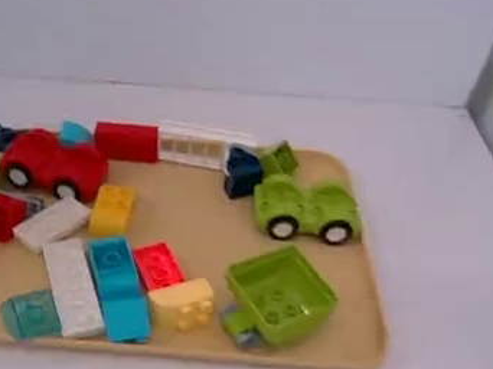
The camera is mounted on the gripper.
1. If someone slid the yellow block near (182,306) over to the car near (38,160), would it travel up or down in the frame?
up
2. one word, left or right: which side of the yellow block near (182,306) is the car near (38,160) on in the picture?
left
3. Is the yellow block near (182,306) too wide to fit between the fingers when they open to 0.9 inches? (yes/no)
yes
